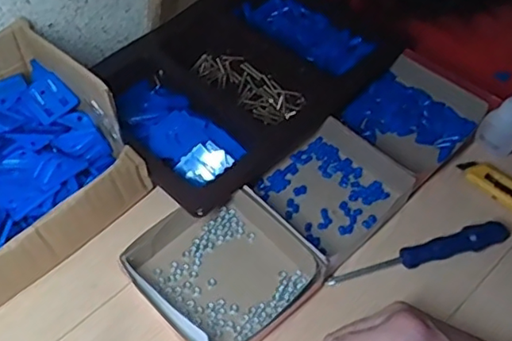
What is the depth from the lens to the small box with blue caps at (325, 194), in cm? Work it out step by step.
Edge pixels: (294, 228), (378, 149)
True size parallel to the image plane ~ 10.4 cm
Apparent size = sqrt((378 - 294)**2 + (228 - 149)**2) = 115 px
Focal length ~ 590 px
Distance = focal length * true size / apparent size = 590 * 10.4 / 115 = 53.4 cm
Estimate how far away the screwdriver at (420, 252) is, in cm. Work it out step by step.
Edge pixels: (326, 281), (511, 234)
True size parallel to the image plane ~ 15.9 cm
Apparent size = sqrt((511 - 326)**2 + (281 - 234)**2) = 191 px
Distance = focal length * true size / apparent size = 590 * 15.9 / 191 = 49.1 cm
